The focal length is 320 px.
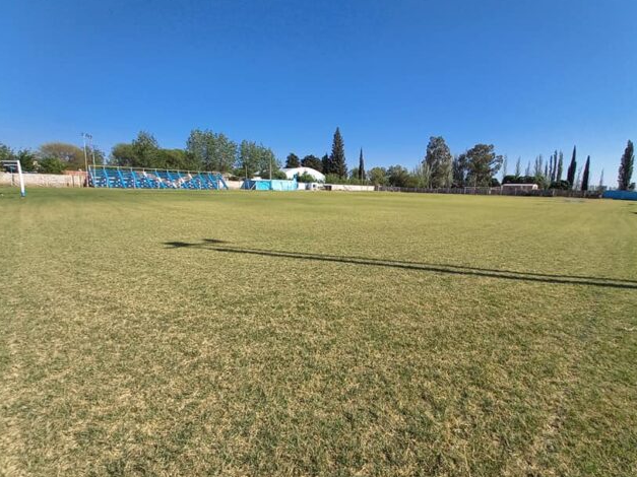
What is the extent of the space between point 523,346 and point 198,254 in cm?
602

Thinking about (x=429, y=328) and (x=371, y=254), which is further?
(x=371, y=254)

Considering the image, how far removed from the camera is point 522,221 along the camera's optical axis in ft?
49.5

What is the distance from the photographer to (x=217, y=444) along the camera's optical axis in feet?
6.56

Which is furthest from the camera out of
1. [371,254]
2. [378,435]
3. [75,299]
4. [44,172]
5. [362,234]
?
[44,172]

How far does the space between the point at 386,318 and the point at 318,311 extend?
0.83 meters

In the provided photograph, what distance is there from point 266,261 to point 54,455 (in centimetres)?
461

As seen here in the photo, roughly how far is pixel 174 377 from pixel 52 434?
76 centimetres

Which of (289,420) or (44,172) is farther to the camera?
(44,172)

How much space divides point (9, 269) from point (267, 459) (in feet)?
19.6

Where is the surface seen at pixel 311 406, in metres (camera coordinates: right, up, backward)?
(-0.04, -1.18, -2.33)

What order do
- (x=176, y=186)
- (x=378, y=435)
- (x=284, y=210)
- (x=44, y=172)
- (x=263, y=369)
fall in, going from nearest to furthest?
(x=378, y=435), (x=263, y=369), (x=284, y=210), (x=176, y=186), (x=44, y=172)

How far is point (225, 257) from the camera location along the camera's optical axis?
22.2 feet

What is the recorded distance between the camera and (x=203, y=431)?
210cm

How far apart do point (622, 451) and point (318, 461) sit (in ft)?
6.03

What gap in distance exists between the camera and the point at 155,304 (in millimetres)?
4166

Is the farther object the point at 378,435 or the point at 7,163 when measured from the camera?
the point at 7,163

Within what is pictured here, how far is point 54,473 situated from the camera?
1.83 m

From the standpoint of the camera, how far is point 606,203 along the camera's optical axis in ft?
135

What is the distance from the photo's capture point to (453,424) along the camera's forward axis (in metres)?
2.13

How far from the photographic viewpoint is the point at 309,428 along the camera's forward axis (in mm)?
2115

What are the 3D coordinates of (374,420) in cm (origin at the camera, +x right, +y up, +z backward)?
(38, -121, -218)

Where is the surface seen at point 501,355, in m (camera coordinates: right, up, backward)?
(1.73, -1.10, -2.97)
